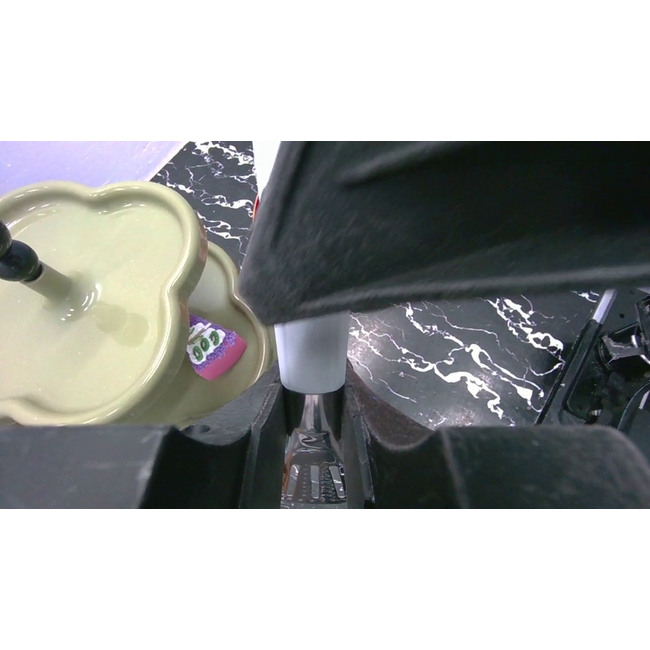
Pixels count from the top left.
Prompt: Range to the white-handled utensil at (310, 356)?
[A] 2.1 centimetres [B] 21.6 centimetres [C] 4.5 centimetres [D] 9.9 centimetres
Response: [D]

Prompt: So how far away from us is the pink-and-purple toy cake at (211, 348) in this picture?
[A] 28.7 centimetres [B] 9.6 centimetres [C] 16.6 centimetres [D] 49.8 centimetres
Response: [A]

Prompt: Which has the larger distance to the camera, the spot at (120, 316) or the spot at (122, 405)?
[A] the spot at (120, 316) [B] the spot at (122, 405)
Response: [A]

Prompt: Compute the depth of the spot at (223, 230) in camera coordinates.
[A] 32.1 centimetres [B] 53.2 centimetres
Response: [B]

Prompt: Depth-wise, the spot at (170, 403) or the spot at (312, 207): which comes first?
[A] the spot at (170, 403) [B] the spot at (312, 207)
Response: [B]

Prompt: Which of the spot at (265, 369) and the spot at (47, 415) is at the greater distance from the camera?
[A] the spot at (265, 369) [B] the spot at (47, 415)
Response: [A]

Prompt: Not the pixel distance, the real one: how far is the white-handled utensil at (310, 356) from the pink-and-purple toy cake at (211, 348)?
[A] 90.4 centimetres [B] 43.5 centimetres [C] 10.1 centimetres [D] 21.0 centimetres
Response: [D]

